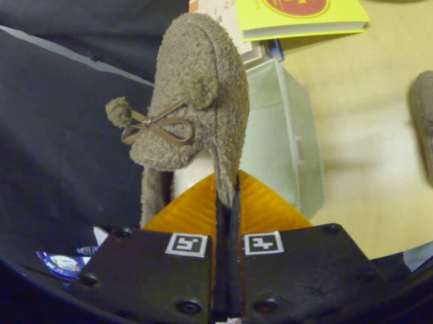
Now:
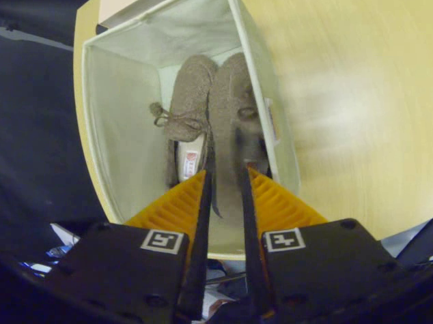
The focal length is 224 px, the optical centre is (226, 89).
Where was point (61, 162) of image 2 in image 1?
[127, 179]
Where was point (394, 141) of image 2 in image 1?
[404, 175]
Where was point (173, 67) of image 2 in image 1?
hidden
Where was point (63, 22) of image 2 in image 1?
[144, 61]
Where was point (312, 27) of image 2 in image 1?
[348, 85]
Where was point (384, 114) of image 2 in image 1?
[398, 154]
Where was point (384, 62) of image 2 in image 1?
[402, 111]
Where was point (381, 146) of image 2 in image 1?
[393, 179]
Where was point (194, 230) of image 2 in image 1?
on the gripper
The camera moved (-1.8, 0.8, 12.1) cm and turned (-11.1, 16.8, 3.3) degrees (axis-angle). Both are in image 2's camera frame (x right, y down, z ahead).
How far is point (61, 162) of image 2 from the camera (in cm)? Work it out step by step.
Match in image 1: (127, 179)
Lens distortion: too large to triangulate
Depth ≈ 68.7 cm
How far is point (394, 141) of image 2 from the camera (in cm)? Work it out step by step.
Match in image 1: (404, 175)
Lens distortion: too large to triangulate
Depth ≈ 24.1 cm
